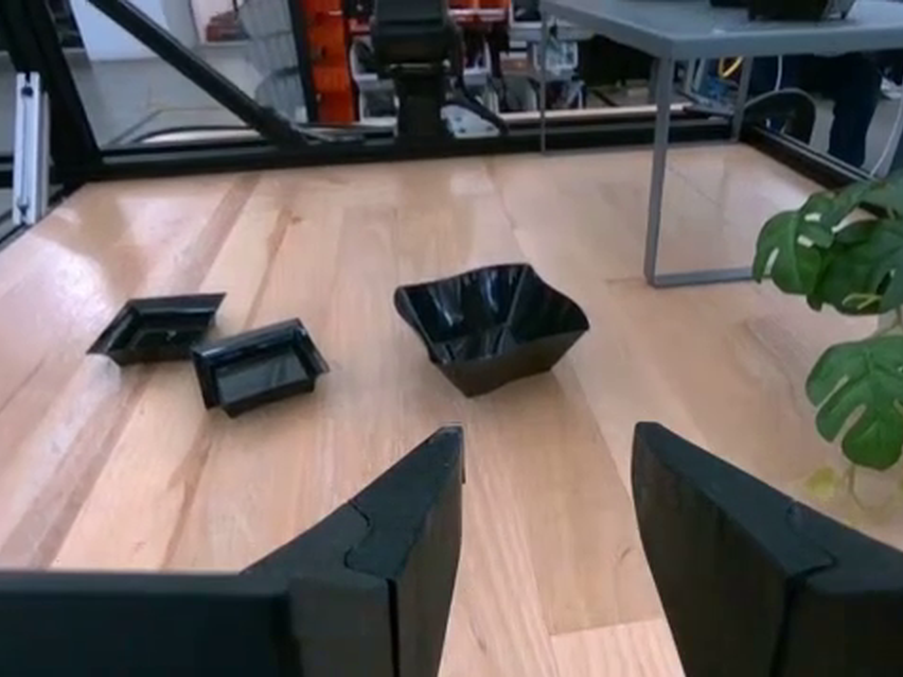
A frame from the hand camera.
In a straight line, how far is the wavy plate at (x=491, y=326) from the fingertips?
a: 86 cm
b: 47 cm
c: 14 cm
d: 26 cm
d
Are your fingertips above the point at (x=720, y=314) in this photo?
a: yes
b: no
b
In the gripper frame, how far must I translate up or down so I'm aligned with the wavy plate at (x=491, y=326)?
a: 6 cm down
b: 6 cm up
a
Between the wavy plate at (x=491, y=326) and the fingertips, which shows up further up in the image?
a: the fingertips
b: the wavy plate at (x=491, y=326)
b
